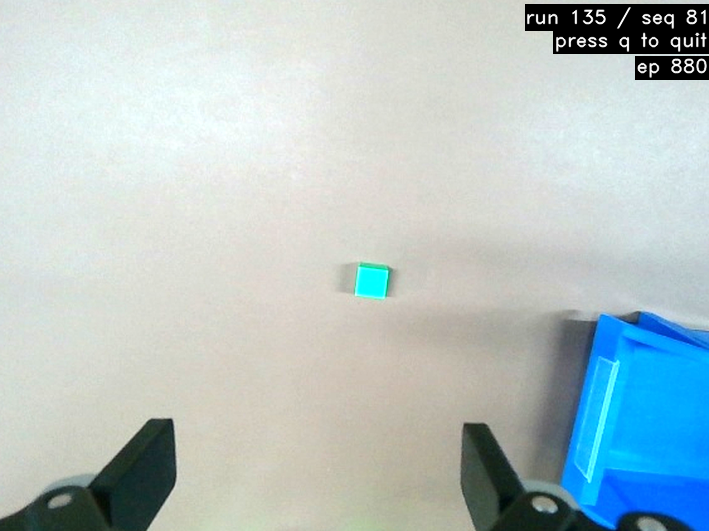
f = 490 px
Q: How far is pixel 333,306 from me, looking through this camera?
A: Looks like 60.0 centimetres.
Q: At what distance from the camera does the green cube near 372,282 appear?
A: Approximately 58.0 centimetres.
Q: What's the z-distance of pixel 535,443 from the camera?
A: The camera is 62.5 centimetres from pixel 535,443.
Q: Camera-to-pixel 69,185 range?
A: That's 57.7 centimetres.
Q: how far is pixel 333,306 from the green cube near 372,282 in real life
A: That's roughly 5.9 centimetres.
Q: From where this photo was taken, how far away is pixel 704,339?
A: Its depth is about 54.6 centimetres.
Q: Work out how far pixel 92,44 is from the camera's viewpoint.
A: The depth is 54.8 centimetres.
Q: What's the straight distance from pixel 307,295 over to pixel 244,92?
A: It comes to 24.6 centimetres.
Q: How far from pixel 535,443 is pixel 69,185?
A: Roughly 66.1 centimetres.
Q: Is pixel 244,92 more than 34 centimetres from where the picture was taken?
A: Yes.
